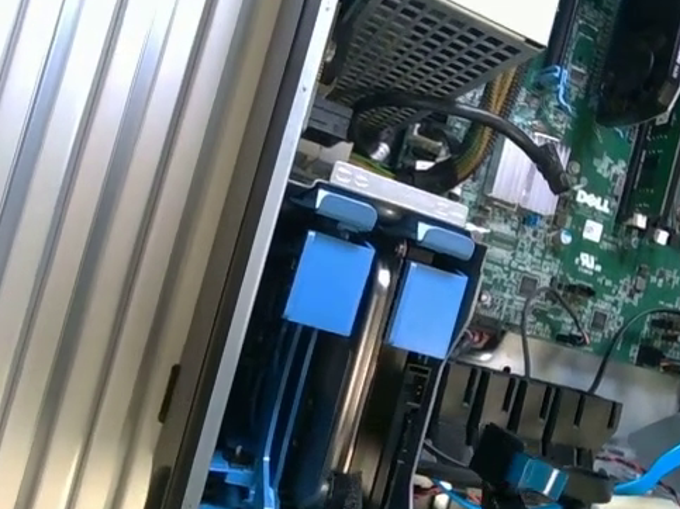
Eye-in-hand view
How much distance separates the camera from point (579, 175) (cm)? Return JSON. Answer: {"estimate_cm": 34.1}
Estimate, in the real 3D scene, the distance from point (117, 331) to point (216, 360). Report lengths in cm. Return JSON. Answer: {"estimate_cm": 18.0}
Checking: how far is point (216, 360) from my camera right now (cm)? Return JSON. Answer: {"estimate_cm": 13.8}
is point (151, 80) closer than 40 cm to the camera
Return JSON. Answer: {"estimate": true}
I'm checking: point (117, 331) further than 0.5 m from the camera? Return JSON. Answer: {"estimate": false}
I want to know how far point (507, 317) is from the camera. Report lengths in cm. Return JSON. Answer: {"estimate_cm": 32.9}
